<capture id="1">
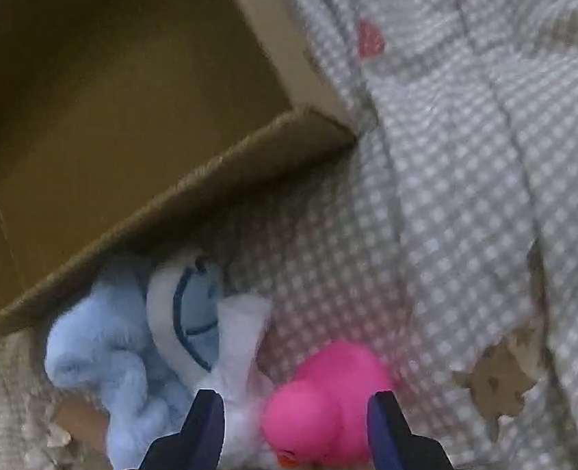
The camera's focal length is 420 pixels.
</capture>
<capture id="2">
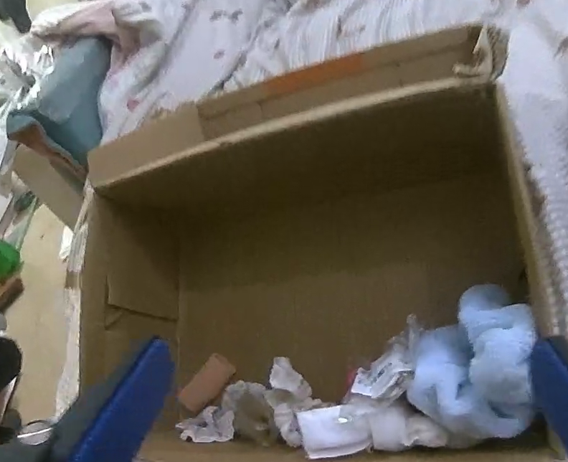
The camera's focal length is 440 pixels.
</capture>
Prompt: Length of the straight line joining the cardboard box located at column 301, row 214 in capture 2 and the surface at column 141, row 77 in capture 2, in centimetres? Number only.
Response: 48.6

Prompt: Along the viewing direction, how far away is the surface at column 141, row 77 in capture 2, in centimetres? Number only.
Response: 67.9

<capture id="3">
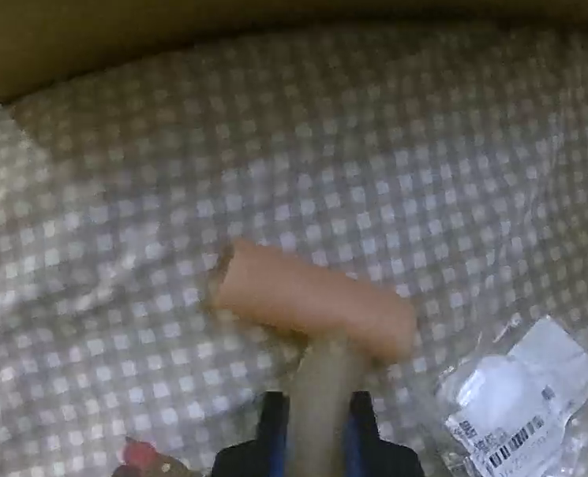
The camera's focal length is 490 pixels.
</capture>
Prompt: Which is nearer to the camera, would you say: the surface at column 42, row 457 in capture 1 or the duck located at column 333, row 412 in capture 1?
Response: duck located at column 333, row 412 in capture 1

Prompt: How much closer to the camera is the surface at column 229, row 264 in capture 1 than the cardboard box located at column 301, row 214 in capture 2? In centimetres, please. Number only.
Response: 15.1

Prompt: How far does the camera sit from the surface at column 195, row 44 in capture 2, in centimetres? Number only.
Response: 74.8

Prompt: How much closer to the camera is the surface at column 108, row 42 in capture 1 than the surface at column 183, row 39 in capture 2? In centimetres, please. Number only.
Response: 51.2

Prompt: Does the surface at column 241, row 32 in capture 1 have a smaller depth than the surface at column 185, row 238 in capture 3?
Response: no

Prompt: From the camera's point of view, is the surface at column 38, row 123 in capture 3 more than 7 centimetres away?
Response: yes

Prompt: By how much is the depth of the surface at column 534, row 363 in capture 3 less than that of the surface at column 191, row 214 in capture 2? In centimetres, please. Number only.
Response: 22.8

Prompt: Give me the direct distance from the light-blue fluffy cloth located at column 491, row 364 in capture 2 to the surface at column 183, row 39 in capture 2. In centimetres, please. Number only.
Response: 77.4

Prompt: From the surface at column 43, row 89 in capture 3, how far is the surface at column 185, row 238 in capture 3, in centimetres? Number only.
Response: 6.8

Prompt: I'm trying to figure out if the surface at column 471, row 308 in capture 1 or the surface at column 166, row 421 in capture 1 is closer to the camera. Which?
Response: surface at column 471, row 308 in capture 1

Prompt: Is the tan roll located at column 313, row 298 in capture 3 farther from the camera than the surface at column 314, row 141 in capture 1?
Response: no

